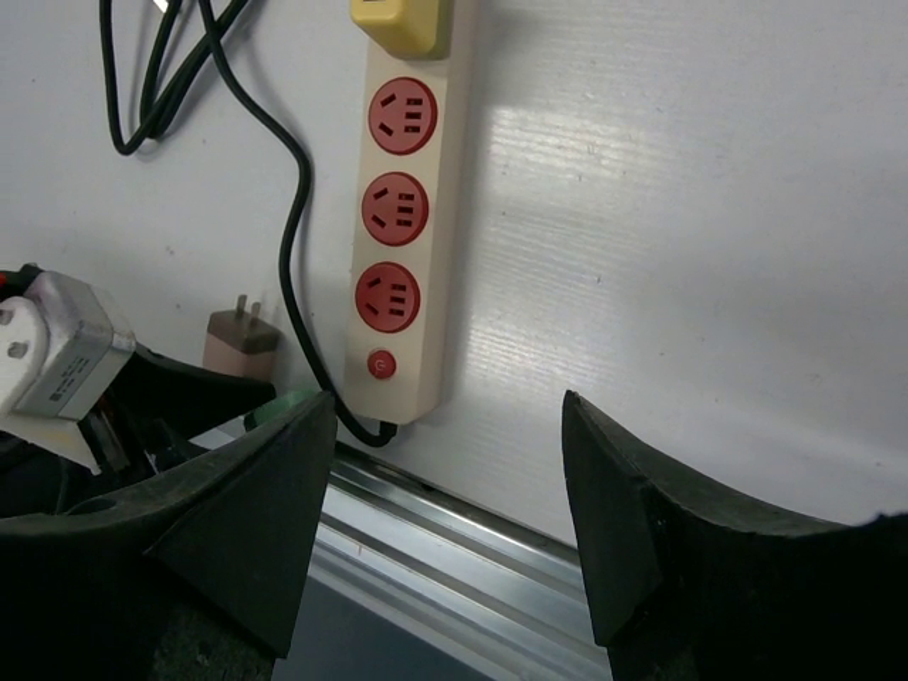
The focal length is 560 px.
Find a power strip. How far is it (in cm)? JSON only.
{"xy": [414, 135], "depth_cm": 26.9}
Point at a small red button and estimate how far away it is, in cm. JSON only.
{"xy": [383, 365], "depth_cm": 29.3}
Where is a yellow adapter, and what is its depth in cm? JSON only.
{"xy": [412, 29], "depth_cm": 22.5}
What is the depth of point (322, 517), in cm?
36.6
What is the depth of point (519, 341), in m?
0.291
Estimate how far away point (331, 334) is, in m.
0.346
